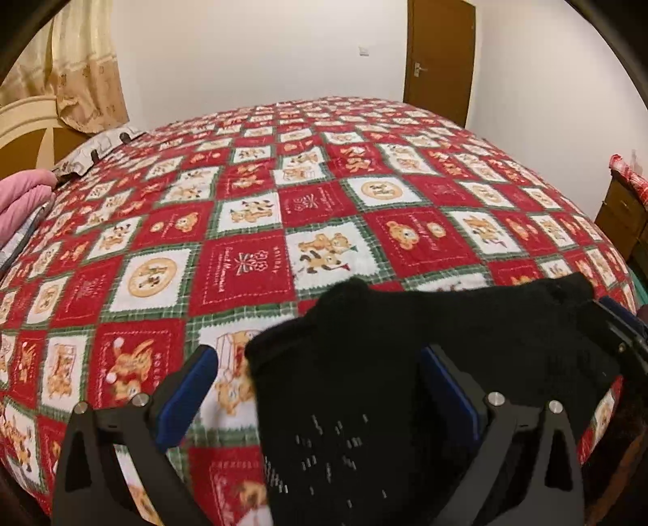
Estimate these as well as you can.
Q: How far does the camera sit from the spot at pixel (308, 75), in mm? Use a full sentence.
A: In camera coordinates, the spot at pixel (308, 75) has a depth of 1571 mm.
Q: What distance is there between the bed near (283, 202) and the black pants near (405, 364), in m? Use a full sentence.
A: The black pants near (405, 364) lies at a distance from the bed near (283, 202) of about 0.236 m.
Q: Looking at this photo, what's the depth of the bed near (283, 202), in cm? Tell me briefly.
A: The bed near (283, 202) is at a depth of 29.0 cm.
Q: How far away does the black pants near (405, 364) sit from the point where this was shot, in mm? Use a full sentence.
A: In camera coordinates, the black pants near (405, 364) has a depth of 118 mm.
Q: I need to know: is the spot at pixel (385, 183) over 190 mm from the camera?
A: Yes.
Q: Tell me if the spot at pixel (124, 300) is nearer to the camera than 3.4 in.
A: No.
